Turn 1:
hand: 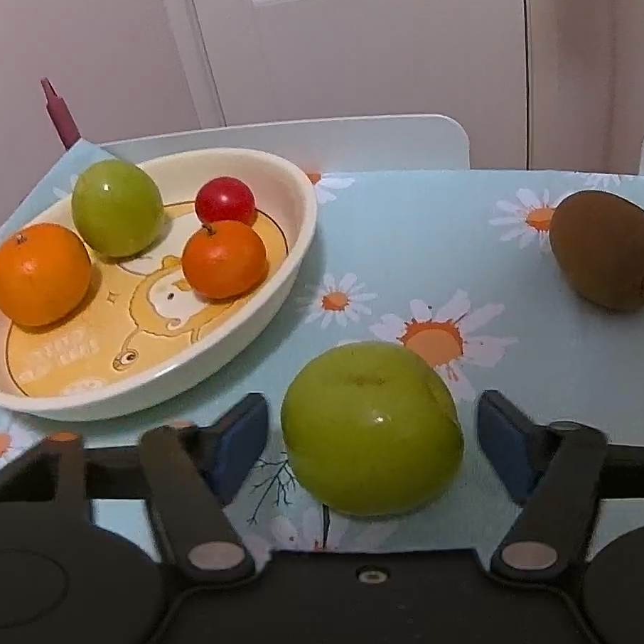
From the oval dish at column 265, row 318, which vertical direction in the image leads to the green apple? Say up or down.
down
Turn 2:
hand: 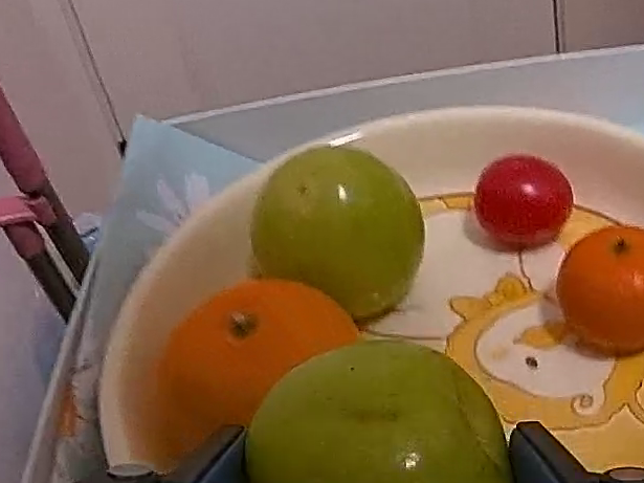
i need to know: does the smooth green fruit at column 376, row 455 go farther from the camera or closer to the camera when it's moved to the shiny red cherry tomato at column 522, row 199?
farther
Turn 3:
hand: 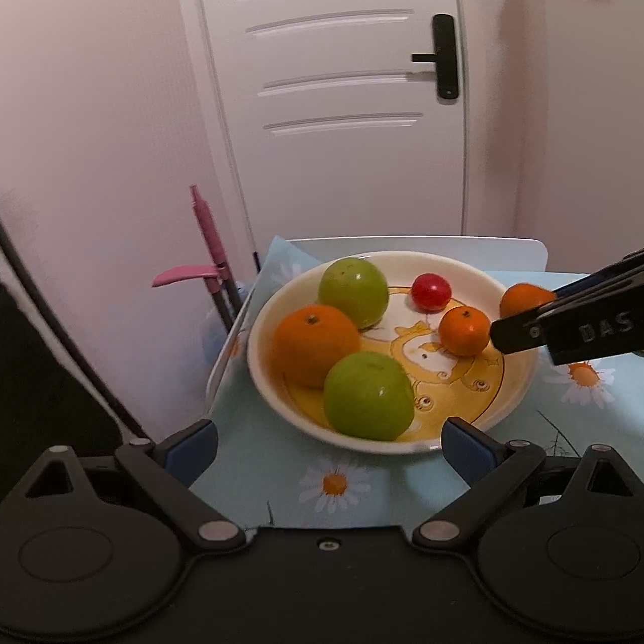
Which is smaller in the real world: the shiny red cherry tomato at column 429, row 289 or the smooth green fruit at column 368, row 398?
shiny red cherry tomato
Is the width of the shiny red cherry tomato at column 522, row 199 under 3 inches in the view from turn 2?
Yes
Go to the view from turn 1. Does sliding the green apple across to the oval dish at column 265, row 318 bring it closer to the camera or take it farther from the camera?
farther
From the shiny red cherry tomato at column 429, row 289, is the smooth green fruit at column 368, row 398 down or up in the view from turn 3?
down
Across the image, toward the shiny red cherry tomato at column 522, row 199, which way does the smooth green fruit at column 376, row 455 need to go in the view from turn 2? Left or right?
right
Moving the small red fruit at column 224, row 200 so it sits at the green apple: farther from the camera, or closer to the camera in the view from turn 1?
closer
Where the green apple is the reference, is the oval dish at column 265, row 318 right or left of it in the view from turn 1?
left
